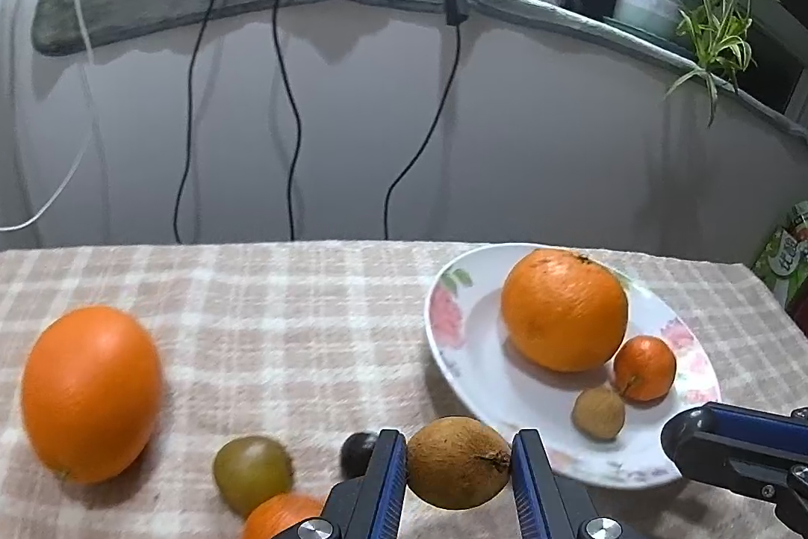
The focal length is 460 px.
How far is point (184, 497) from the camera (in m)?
0.158
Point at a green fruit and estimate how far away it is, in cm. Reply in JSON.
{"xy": [254, 467], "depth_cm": 15.3}
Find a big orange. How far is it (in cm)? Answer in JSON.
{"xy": [565, 309], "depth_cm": 22.7}
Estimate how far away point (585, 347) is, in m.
0.232
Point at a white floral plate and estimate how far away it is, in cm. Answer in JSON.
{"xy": [524, 407], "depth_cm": 23.8}
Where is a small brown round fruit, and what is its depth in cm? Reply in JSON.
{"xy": [458, 463], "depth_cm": 11.5}
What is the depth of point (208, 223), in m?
0.451
